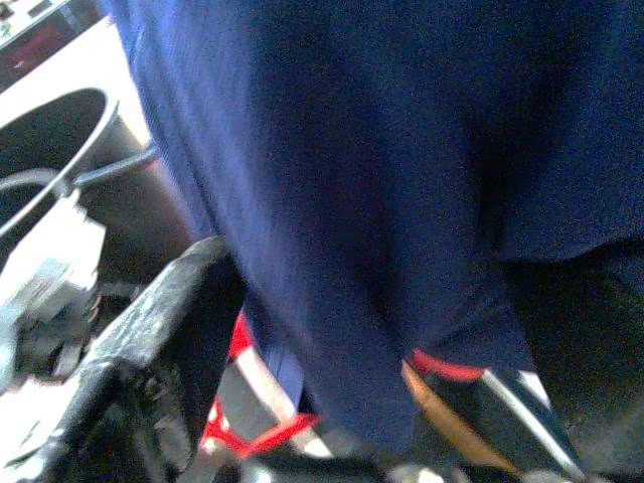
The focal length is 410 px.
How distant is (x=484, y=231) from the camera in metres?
0.077

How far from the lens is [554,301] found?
0.074 meters

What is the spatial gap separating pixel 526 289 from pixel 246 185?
55 mm

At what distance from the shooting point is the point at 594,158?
6.2 cm

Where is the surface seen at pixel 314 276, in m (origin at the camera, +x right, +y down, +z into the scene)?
(-0.001, 0.007, 0.068)

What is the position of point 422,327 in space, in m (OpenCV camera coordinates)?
(0.021, 0.020, 0.088)

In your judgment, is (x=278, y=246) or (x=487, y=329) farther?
(x=487, y=329)

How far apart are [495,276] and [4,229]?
280 millimetres

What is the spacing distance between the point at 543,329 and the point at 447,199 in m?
0.031

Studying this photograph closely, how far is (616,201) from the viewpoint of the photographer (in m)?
0.065

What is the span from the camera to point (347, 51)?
0.058 meters

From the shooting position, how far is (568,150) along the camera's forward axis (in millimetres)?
63

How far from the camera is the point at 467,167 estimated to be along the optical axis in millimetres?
67

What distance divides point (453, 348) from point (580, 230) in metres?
0.044

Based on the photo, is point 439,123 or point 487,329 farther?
point 487,329

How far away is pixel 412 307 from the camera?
3.23 inches

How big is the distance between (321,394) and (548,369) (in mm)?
48

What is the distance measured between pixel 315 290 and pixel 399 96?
0.110 ft

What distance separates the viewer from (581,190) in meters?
0.066

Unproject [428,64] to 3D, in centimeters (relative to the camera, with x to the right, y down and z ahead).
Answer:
(1.6, -2.5, 6.0)
